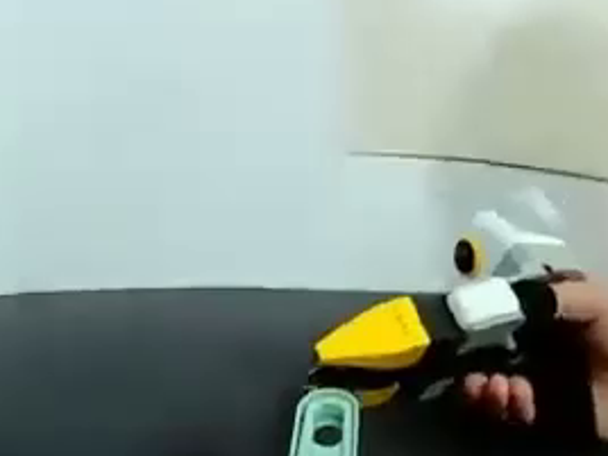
* **the surface at (60, 148) rearward offset from the surface at (246, 375) (mm):** 217
* **the surface at (352, 66) range from camera (mm):** 489
* **the surface at (502, 173) vs the surface at (255, 409) closest:** surface at (255, 409)
* **straight-line distance the surface at (352, 66) to the surface at (255, 409) (mm):** 365
* **estimated depth of the surface at (100, 12) (mm):** 502
